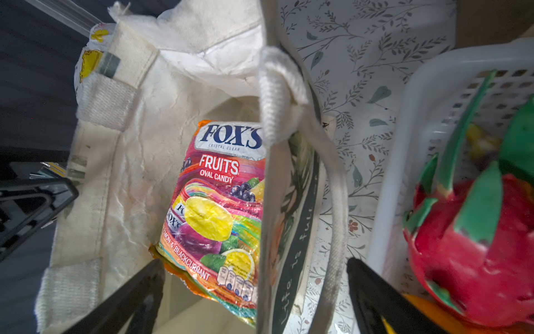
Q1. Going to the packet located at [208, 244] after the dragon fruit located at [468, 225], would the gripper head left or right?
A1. left

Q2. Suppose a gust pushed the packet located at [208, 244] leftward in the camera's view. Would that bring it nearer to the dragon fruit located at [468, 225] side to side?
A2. no

